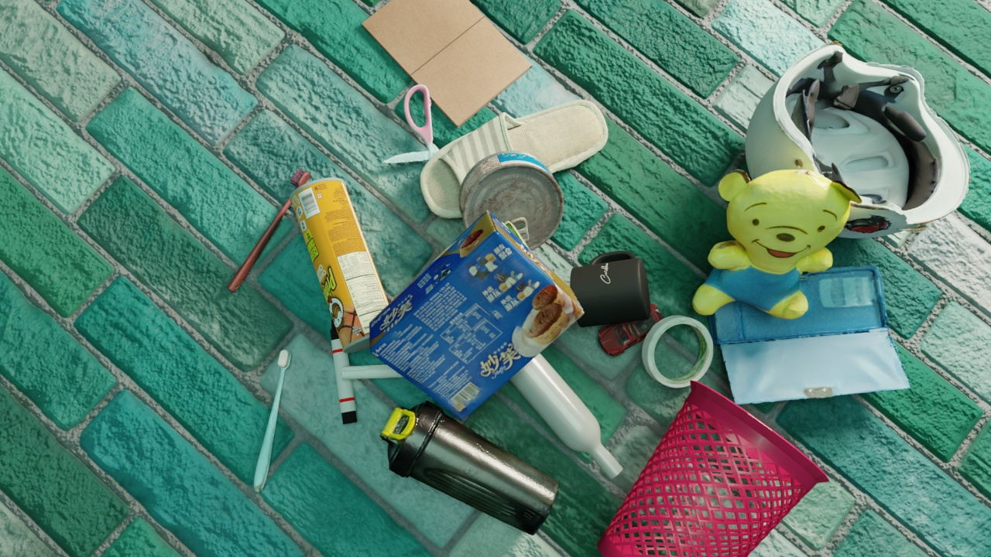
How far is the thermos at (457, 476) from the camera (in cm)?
86.4
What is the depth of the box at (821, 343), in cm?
92.8
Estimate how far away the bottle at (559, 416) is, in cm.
89.7
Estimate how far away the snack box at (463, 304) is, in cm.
84.0
